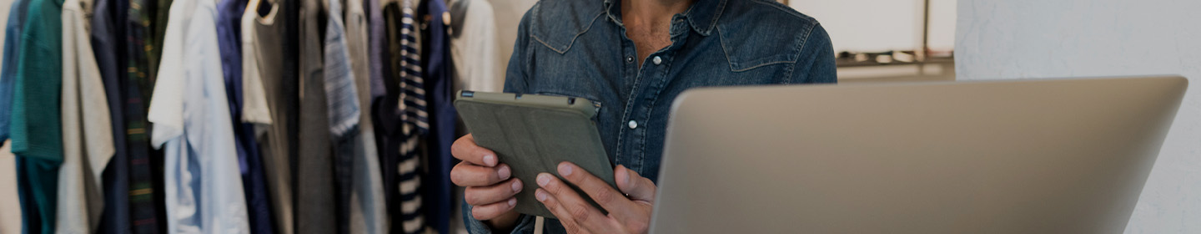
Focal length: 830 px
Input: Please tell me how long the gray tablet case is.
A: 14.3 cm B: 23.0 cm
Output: B
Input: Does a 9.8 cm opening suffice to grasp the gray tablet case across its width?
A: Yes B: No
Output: B
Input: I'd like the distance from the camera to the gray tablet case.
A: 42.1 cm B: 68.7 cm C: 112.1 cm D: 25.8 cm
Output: C
